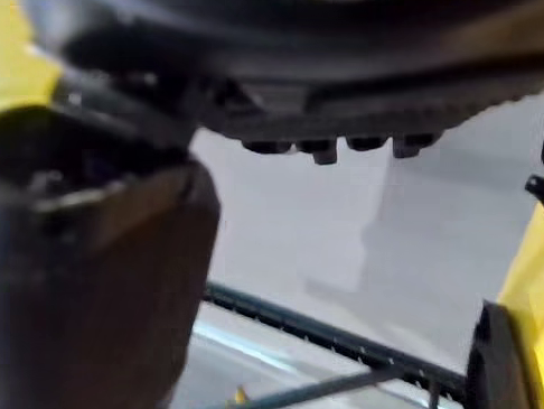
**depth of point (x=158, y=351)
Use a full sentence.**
Point (x=158, y=351) appears at a camera distance of 6.3 centimetres.

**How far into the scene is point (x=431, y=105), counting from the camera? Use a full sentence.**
The depth of point (x=431, y=105) is 5.9 centimetres.

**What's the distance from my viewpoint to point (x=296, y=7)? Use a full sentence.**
Point (x=296, y=7) has a depth from the camera of 4.5 centimetres.

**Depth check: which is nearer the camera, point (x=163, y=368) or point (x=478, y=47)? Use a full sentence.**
In this photo, of point (x=163, y=368) and point (x=478, y=47), the one closer to the camera is point (x=478, y=47).

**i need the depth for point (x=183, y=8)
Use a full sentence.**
Seen from the camera, point (x=183, y=8) lies at a depth of 4.6 centimetres.

